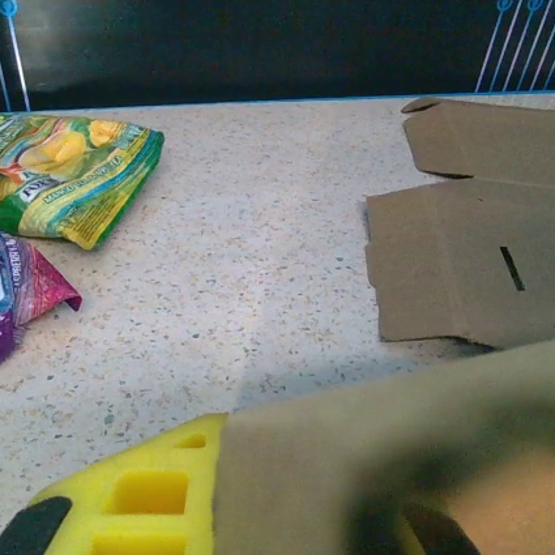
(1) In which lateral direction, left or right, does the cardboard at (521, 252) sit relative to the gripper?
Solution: Right.
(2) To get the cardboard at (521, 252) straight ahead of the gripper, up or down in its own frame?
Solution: Down.
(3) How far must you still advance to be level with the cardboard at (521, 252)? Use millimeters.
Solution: 218 millimeters.
